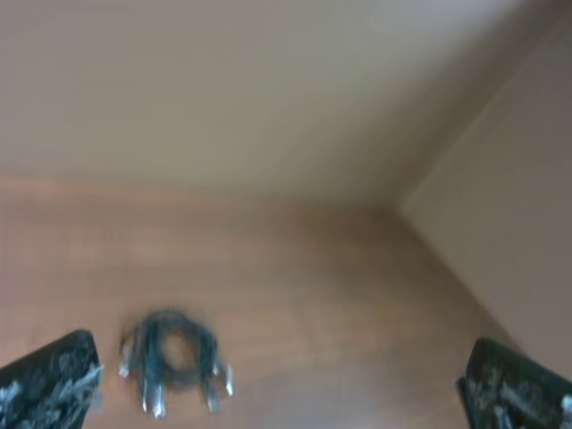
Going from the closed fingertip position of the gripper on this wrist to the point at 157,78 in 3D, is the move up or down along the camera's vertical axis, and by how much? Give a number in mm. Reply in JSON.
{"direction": "up", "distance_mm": 241}

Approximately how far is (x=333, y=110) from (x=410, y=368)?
508 mm

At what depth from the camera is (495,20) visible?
2.641 ft

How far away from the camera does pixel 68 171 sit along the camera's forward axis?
626mm

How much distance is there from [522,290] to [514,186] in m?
0.24

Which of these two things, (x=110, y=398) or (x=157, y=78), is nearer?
(x=110, y=398)

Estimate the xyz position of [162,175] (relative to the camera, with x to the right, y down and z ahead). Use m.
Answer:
(-0.228, -0.071, 0.714)

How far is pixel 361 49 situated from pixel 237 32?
0.25 meters

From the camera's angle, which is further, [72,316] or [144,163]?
[144,163]

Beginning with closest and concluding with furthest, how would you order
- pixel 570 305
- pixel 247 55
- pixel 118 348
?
pixel 118 348
pixel 247 55
pixel 570 305

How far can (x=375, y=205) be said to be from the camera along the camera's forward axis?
3.590 ft

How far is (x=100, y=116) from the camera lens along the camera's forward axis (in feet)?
1.94

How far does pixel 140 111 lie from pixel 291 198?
1.351ft

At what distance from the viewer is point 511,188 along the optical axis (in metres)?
0.91

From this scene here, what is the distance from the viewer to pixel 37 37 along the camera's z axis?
485mm

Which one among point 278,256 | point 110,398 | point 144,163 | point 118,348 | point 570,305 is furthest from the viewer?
point 570,305

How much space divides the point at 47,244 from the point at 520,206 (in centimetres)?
94.3

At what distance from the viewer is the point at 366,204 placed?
1069mm

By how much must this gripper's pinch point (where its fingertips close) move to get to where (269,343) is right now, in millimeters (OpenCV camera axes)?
(-23, 154, 468)

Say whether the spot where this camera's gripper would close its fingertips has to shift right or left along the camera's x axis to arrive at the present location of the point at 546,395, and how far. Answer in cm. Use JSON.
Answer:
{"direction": "right", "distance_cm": 4.7}

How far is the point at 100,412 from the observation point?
1.293ft

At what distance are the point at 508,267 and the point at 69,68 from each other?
96.1cm

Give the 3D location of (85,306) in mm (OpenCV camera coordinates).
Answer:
(-248, 114, 475)

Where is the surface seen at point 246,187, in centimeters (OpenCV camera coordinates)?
(-8.6, -5.7, 83.2)

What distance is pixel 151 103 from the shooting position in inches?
24.00

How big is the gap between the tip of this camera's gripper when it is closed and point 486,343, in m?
0.05

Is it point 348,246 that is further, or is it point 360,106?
point 348,246
